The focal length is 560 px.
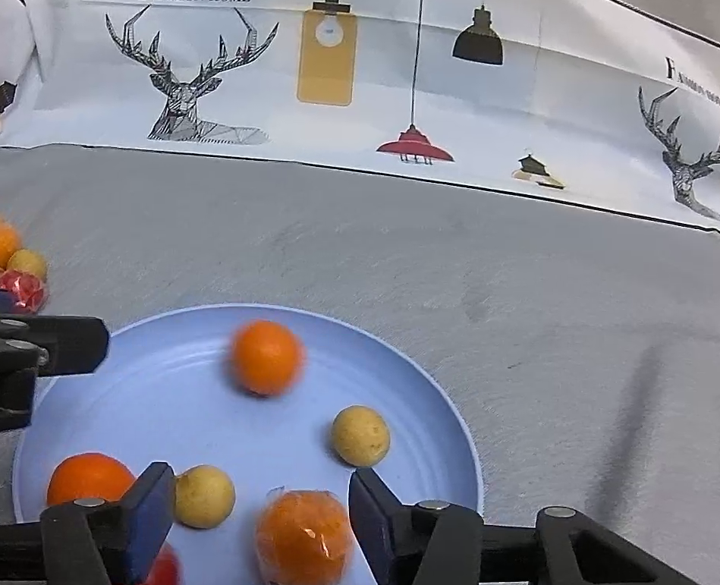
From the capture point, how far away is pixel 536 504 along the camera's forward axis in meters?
0.257

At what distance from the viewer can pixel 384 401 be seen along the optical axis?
0.285 m

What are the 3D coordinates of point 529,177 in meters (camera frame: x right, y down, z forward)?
(0.186, -0.125, 0.589)

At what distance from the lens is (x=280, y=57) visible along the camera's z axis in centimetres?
60.1

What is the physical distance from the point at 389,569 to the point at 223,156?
48.7cm

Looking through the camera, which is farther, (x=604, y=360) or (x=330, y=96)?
(x=330, y=96)

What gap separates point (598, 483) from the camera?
0.891 ft

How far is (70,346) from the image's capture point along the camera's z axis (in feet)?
0.542

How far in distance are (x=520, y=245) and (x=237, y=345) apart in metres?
0.278

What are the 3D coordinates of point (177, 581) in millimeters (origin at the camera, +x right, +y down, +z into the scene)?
(-64, 105, 179)

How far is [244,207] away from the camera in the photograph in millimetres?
447

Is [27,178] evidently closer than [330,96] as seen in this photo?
Yes

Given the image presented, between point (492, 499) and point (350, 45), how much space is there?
20.18 inches

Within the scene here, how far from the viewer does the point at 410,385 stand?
0.282 meters

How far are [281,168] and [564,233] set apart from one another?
0.267m

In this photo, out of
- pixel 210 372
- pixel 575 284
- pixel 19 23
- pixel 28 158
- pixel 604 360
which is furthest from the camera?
pixel 19 23

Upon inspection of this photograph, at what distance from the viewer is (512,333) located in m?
0.367

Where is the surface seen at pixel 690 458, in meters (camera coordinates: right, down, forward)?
(0.205, 0.092, 0.292)

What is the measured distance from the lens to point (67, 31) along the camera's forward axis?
54.0cm

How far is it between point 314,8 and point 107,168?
29.5cm

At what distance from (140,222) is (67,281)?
8.8 centimetres

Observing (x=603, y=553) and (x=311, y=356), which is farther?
(x=311, y=356)

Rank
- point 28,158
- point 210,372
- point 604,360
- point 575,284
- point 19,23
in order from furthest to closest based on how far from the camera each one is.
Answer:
point 19,23
point 28,158
point 575,284
point 604,360
point 210,372
